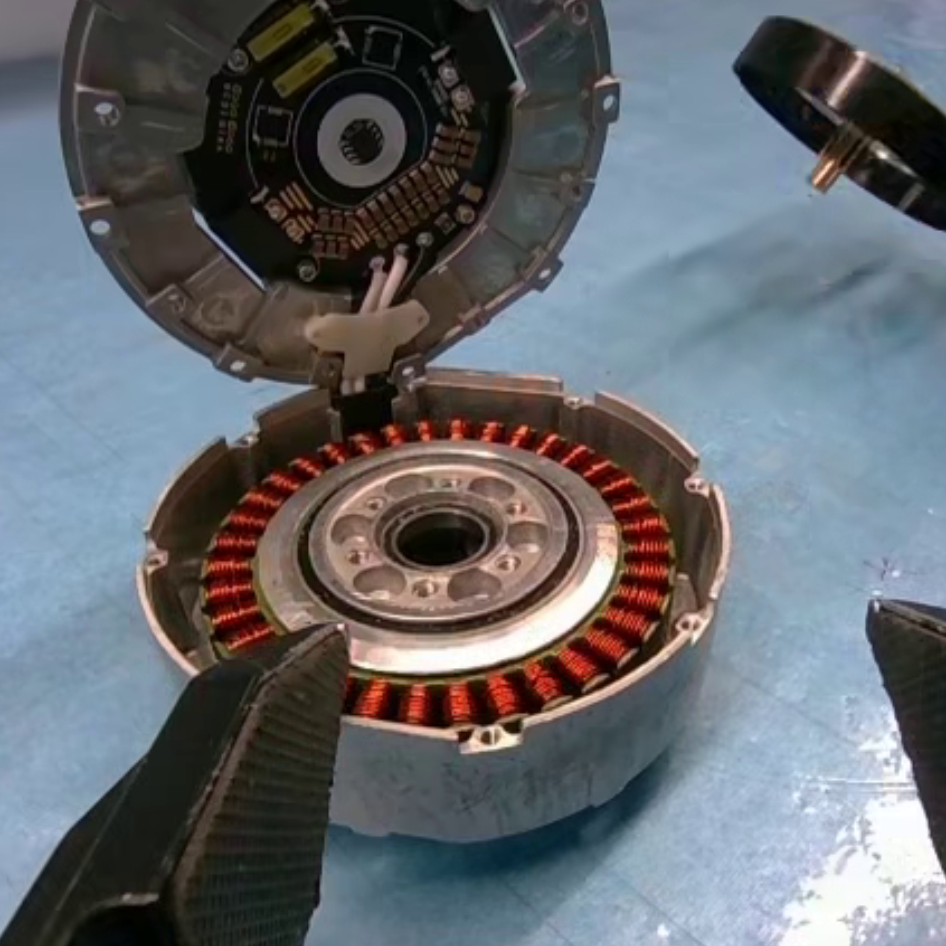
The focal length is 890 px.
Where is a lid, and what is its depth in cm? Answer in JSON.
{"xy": [329, 171], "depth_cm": 14.3}
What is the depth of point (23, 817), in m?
0.136
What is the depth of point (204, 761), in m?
0.071
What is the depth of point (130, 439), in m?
0.210
